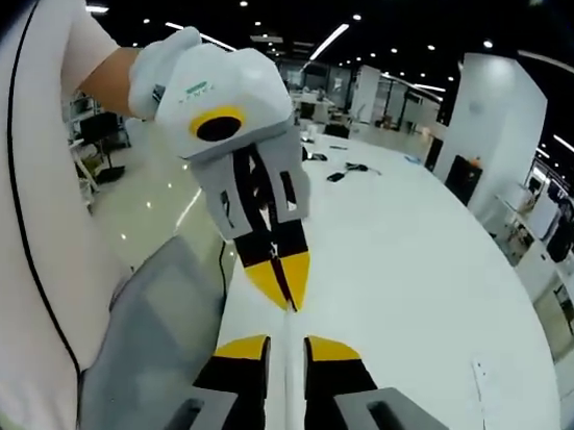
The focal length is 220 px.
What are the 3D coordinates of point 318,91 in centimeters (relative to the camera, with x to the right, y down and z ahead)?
(82.8, -331.5, 516.1)

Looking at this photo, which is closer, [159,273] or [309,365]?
[309,365]

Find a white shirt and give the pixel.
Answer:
(13, 224)

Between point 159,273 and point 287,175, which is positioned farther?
point 159,273

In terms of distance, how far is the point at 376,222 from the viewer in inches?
27.42

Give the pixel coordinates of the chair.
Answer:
(148, 370)

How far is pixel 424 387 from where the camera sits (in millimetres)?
262

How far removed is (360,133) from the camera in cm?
474.1

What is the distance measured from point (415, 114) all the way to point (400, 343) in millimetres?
6607

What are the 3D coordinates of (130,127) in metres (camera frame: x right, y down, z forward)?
(-3.352, -1.983, 3.623)

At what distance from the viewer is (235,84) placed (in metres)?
0.078

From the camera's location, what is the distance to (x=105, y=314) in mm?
175

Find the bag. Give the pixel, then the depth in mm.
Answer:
[288, 401], 252 mm

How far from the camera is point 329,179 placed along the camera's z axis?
906mm

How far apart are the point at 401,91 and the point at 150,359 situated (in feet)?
22.964

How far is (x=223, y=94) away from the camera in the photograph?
0.077 m

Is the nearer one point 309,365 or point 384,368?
point 309,365

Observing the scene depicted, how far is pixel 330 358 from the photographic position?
0.261 feet

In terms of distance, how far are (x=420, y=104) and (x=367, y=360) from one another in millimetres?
6750

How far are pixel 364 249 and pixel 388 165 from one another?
35.22 inches
